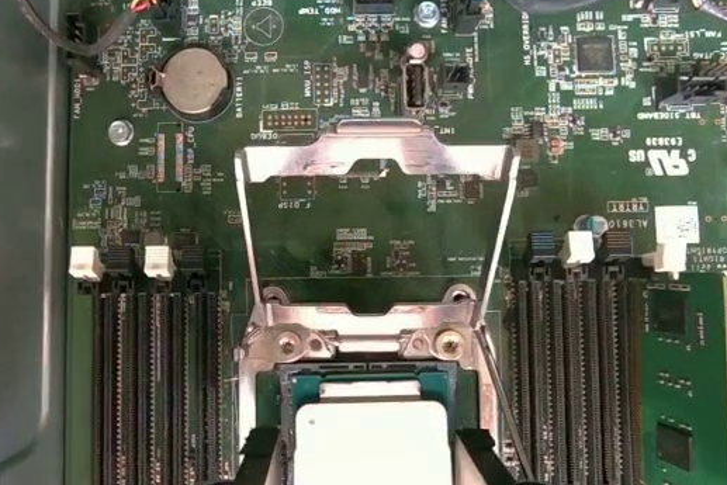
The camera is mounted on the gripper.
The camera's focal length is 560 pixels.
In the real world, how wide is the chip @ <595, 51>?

1.2 centimeters

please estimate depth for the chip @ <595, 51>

17.1 centimeters

